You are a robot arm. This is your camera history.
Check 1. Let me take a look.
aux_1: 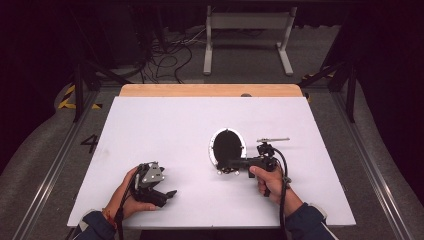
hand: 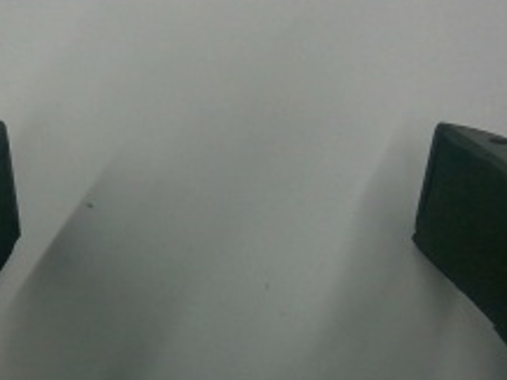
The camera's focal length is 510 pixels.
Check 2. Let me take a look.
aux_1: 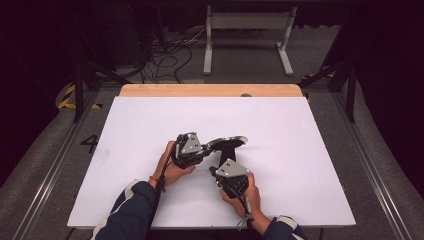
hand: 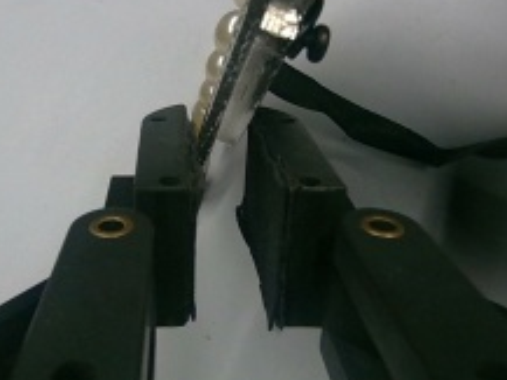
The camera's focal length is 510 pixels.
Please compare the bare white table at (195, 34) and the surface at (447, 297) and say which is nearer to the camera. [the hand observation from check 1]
The surface at (447, 297).
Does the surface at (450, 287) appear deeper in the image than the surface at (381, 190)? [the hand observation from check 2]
No.
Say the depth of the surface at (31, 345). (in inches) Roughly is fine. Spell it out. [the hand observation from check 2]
Two inches.
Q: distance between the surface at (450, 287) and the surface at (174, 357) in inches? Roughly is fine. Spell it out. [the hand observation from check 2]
Three inches.
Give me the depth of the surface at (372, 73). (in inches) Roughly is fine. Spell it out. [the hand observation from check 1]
Five inches.
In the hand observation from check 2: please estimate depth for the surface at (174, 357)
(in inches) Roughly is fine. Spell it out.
Five inches.
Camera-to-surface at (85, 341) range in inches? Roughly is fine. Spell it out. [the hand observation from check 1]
Four inches.
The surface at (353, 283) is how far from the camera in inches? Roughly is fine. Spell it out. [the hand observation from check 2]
Three inches.
